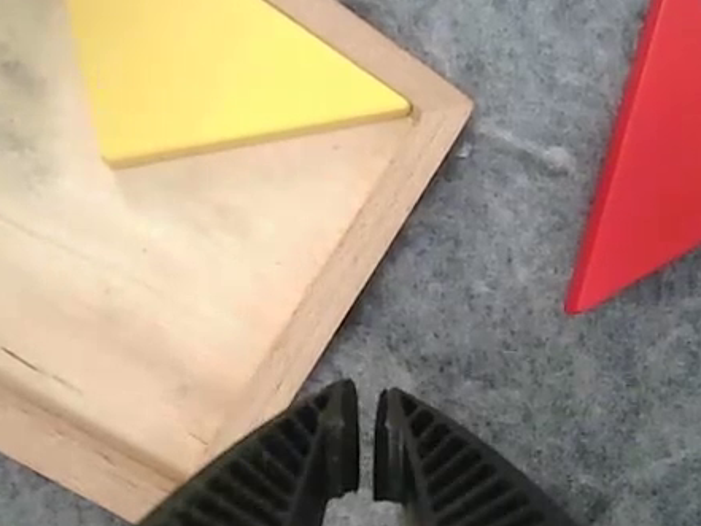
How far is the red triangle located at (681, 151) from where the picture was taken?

180 millimeters

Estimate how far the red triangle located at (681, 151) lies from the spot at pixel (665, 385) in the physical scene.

60 millimeters

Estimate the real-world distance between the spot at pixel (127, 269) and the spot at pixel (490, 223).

87 millimeters

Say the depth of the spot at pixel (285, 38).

167 millimeters

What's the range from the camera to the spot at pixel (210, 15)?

166 millimeters

